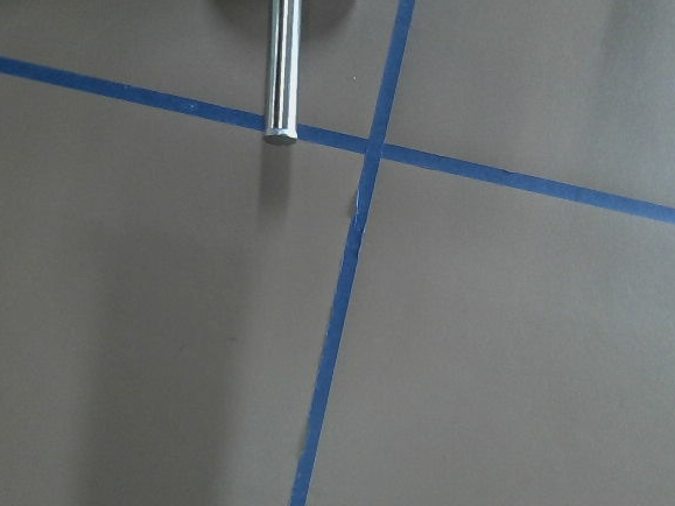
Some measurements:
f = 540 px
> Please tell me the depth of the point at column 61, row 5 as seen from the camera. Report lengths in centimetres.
33.6 centimetres
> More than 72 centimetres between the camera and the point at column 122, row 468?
nope
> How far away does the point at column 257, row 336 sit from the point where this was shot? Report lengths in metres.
0.344 metres
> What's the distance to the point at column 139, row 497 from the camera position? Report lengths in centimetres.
34.0 centimetres
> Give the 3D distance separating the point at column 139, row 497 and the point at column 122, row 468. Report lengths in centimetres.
2.1 centimetres
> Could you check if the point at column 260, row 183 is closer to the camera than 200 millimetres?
nope
